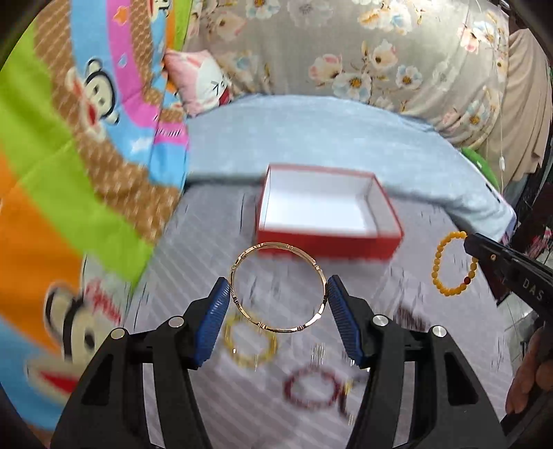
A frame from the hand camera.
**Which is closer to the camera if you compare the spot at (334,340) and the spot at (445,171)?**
spot at (334,340)

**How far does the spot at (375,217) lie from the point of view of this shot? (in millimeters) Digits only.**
401

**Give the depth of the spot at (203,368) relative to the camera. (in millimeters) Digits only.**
202

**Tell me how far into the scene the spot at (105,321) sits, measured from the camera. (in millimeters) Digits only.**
198

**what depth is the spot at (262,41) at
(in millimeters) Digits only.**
765

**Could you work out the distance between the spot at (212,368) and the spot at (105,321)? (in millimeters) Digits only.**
163

